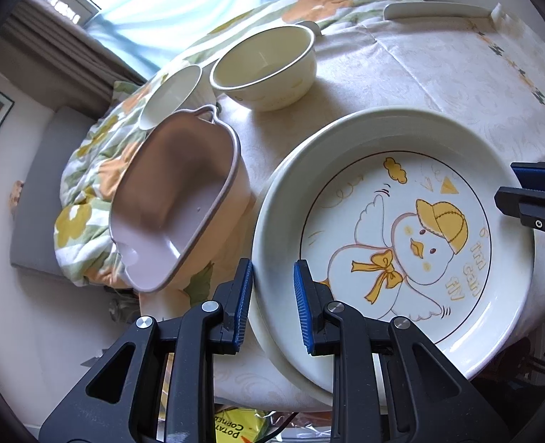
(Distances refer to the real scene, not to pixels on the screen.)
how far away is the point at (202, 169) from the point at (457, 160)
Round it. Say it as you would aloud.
Twenty-two centimetres
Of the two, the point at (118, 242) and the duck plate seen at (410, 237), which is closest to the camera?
The duck plate seen at (410, 237)
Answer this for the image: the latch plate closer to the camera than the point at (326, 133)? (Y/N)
Not in frame
